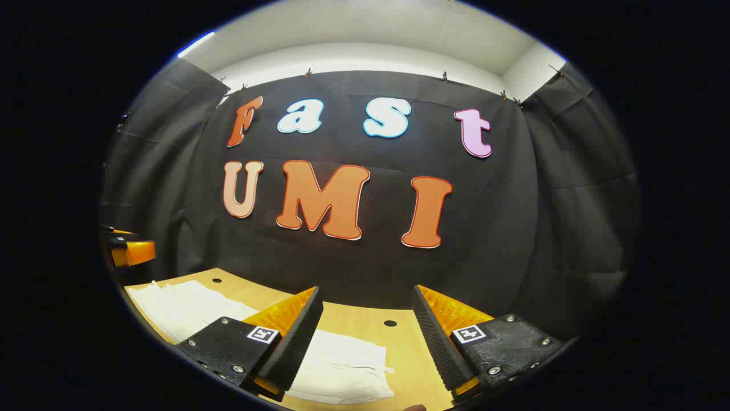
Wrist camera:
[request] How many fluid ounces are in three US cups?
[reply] Three US cups hold 24 US fluid ounces.
[request] how far point (438, 172) from the table at (400, 343)
(Unit: cm) Number only.
[reply] 73.0
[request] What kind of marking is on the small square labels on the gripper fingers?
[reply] Black-and-white square marker pattern
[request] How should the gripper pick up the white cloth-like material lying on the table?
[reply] Pinch a loose fold or edge gently and lift it slowly so it doesn't snag or slip.
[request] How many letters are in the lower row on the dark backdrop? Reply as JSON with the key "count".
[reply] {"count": 3}
[request] Camera distance of point (354, 329) in cm? Number only.
[reply] 52.6
[request] For this image, determine the depth of the table at (400, 343). (Unit: cm) Number only.
[reply] 44.5
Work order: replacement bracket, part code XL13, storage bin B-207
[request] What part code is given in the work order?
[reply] XL13
